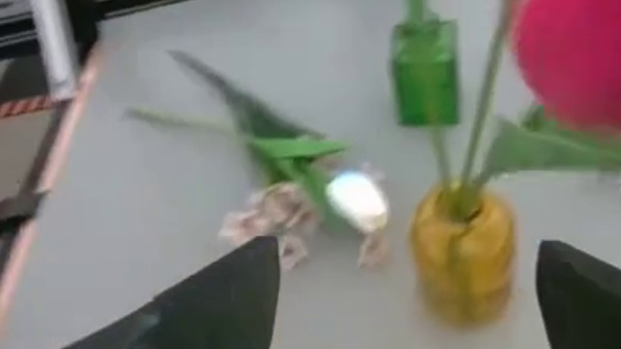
**When a scanner sweeps this picture from top to bottom, does it reach the yellow vase seen at (461, 251) earlier than the green vase seen at (423, 67)?**
No

**With the camera turning leftward, would whatever is at the centre of the current view leave the shot earlier or later than the green vase seen at (423, 67)?**
Later

